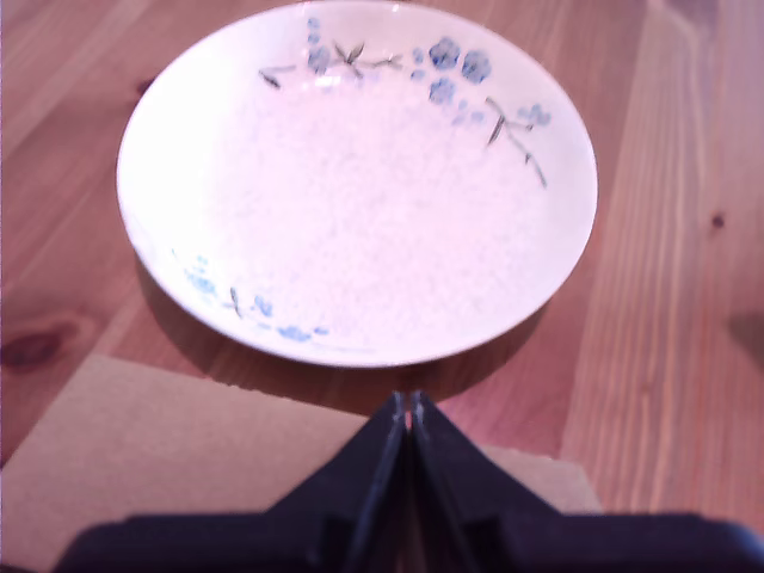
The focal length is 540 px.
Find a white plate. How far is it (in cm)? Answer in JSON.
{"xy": [325, 205], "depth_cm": 24.8}
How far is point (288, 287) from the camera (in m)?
0.222
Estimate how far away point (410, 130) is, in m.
0.273
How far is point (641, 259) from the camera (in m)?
0.251
